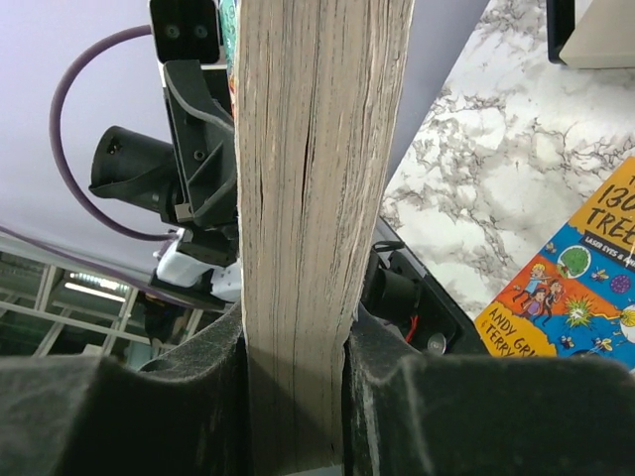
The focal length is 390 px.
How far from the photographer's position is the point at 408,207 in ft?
2.039

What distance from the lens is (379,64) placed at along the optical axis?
7.2 cm

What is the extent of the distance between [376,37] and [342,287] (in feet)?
0.173

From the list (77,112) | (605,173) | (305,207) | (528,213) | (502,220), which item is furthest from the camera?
(77,112)

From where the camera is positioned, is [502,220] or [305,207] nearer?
[305,207]

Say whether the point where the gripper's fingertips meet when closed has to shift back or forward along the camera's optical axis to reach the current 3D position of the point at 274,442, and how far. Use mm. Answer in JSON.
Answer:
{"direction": "back", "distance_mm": 48}

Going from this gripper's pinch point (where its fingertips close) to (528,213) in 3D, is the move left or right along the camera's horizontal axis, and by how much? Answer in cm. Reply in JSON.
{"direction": "right", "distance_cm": 22.3}

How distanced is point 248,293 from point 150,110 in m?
0.628

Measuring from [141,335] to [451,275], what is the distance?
0.435 m

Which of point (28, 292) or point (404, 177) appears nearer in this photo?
point (404, 177)

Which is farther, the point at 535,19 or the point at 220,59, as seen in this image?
the point at 535,19

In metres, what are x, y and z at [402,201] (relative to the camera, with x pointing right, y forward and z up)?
(0.135, 0.644, 0.065)

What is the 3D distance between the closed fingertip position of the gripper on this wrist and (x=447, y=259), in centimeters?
38.3

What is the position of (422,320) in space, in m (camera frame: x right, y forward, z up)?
(0.031, 0.117, -0.024)

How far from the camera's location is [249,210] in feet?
0.269

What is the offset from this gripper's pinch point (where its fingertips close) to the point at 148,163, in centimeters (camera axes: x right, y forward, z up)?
(-12.4, 14.3, 7.8)

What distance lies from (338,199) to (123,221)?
2.273ft

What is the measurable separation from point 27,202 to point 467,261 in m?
0.690

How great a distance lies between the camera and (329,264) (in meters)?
0.089

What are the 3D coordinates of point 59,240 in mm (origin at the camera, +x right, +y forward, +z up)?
(-456, 670, 1)

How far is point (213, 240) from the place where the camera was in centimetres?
36.8

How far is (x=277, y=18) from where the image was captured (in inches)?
2.63

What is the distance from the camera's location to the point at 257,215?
8.3cm

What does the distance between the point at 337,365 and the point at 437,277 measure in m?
0.430

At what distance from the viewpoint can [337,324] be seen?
9.5 centimetres

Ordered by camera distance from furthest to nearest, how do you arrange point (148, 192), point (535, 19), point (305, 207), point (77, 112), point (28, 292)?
point (28, 292) → point (77, 112) → point (535, 19) → point (148, 192) → point (305, 207)

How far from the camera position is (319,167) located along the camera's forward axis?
0.080 m
